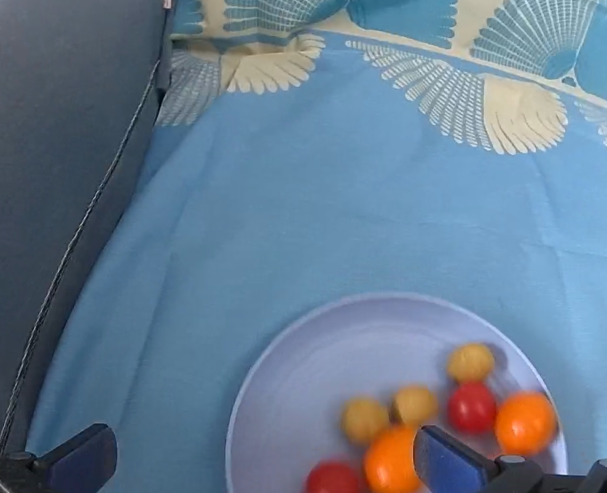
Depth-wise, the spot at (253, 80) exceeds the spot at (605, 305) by 12 centimeters.
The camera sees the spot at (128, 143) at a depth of 36 centimeters.
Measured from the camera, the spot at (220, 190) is 35 centimeters away.
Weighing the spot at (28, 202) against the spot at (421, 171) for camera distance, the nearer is the spot at (28, 202).
